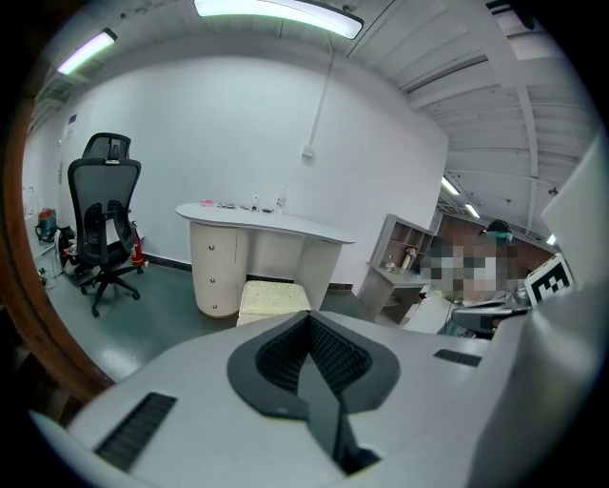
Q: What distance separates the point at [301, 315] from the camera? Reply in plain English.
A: The z-distance from the camera to the point at [301, 315] is 4.0in.
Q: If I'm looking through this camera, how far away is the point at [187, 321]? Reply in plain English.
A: Relative to the camera, the point at [187, 321] sits at a depth of 30.5in.
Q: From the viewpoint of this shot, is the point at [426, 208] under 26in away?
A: No.
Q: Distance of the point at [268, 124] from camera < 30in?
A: No.
